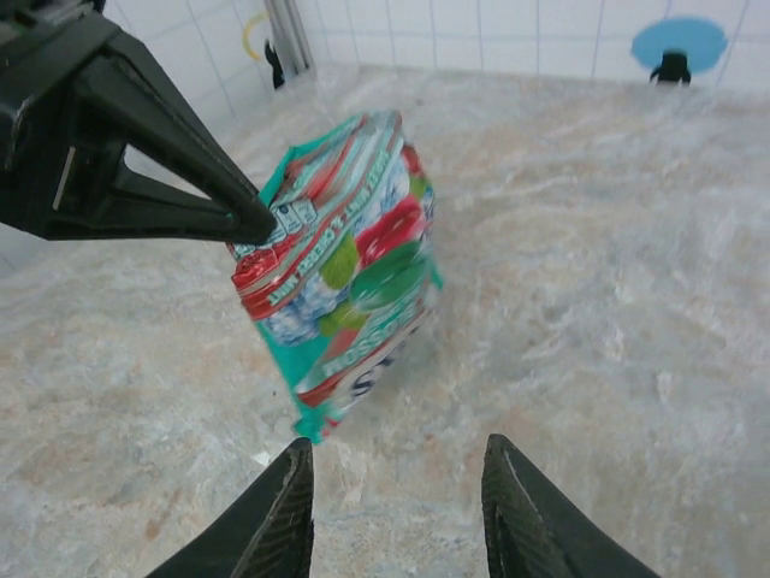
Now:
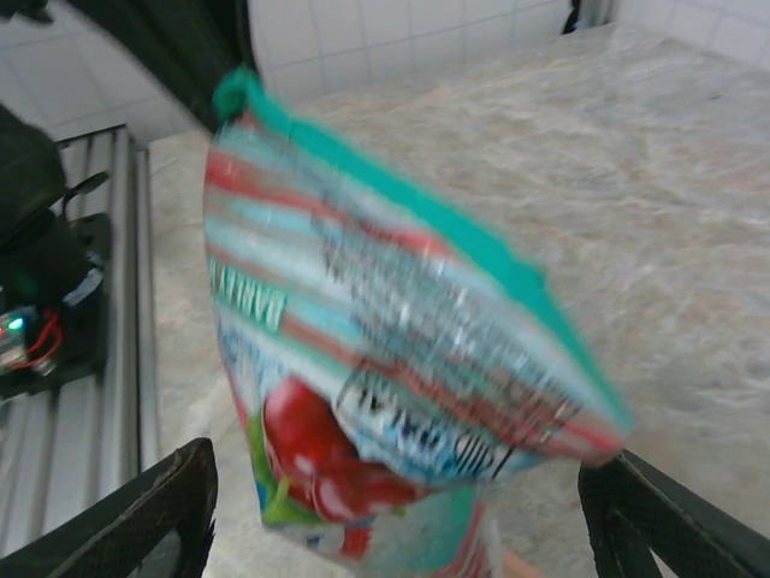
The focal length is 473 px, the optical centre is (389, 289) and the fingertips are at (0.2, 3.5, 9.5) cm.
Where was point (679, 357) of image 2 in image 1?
[496, 335]
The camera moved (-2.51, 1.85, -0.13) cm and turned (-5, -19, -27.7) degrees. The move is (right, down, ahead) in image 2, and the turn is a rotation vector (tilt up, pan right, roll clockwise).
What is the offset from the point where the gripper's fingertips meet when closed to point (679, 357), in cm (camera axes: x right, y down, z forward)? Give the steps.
Match in image 1: (496, 335)
Lens distortion: small, but the shift is too small to rely on once the turn is undone
Depth ≈ 29.0 cm
Right of the camera ≈ 18.0 cm
Down from the camera ≈ 4.2 cm
From the fingertips = (right, down, depth) - fingertips = (18.0, 4.2, 29.0) - (0.2, 3.5, 9.5) = (17.8, 0.7, 19.5) cm
Would the fingertips close on that exact spot? no
